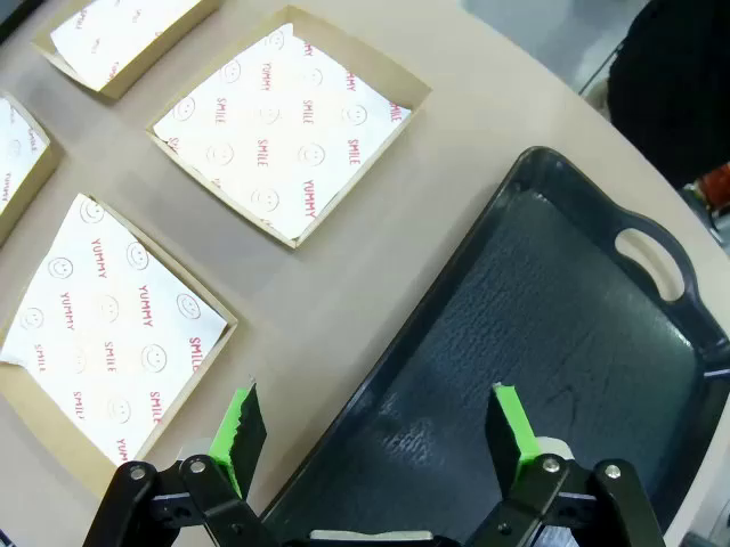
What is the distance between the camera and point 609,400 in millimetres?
262

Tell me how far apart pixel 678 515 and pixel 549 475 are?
0.34 m

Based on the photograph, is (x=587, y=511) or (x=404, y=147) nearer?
(x=587, y=511)

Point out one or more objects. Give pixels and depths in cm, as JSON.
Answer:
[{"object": "dark tray", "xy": [570, 318], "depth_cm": 26.7}]

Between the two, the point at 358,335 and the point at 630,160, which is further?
the point at 630,160

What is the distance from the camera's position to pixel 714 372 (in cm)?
27.8

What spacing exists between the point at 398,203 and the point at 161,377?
18.6 centimetres

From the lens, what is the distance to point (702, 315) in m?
0.27

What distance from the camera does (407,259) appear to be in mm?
257

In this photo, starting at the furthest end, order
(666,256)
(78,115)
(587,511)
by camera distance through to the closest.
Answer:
(666,256) > (78,115) > (587,511)

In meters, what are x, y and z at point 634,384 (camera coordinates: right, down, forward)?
(0.204, 0.078, 0.267)

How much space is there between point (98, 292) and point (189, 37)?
0.21 meters

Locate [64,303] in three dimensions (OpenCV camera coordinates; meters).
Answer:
(-0.201, 0.013, 0.220)

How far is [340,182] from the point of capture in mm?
261

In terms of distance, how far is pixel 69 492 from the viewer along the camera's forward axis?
0.20 metres

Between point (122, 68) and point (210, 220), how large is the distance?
13.8 centimetres

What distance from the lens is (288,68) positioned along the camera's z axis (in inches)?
10.65

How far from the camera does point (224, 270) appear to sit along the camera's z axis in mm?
243
